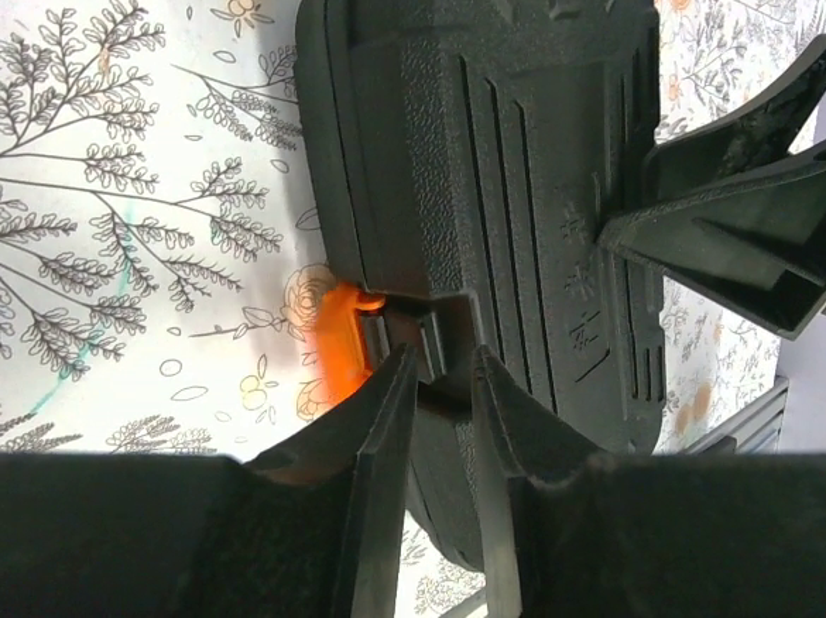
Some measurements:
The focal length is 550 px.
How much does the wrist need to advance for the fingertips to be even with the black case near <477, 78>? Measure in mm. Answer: 61 millimetres
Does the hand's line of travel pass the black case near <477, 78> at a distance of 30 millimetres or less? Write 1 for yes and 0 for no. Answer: 0
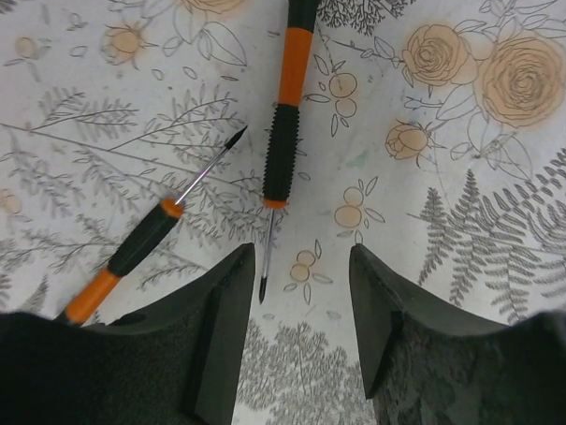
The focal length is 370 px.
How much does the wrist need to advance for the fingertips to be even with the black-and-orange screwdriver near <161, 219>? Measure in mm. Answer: 22 millimetres
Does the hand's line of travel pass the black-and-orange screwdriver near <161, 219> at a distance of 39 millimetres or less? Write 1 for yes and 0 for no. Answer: 0
